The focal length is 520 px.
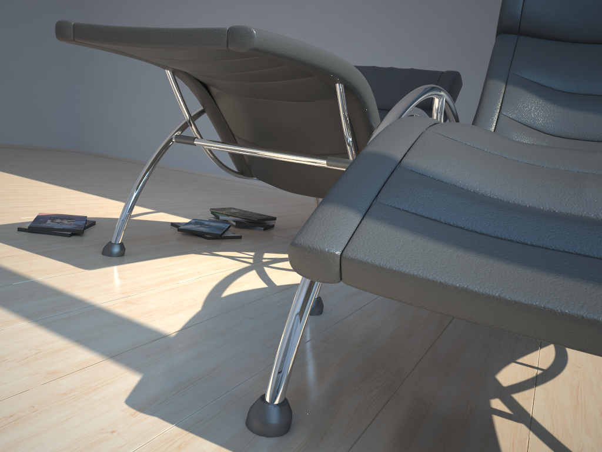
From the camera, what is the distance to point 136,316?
1.25m

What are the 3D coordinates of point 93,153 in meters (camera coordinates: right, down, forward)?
(-2.50, -0.88, 6.30)

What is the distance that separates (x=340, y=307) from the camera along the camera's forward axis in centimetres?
156

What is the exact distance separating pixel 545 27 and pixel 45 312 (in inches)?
74.4

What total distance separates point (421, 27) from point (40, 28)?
163 inches

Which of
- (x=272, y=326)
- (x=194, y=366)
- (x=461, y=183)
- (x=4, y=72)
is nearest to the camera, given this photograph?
(x=461, y=183)

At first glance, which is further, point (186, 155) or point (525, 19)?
point (186, 155)

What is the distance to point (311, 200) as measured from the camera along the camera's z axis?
14.9ft

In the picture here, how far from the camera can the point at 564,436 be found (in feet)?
3.14

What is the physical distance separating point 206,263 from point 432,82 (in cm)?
159

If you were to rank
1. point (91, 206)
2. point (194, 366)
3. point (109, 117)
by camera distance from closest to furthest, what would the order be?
point (194, 366) → point (91, 206) → point (109, 117)

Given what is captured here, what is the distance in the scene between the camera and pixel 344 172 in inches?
30.5

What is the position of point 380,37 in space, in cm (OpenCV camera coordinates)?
(70, -167, 464)

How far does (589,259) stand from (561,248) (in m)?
0.03

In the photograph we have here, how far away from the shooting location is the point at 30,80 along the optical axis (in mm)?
5778

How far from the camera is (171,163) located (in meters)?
5.78

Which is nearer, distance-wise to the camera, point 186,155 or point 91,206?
point 91,206

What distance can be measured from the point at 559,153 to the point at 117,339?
3.06 feet

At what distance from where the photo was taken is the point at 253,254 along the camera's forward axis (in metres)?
2.11

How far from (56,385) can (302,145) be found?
4.09ft

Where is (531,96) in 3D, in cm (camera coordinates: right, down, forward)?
(78, -44, 176)

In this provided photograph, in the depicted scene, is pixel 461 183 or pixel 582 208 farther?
pixel 461 183

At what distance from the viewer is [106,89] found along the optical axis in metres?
6.13
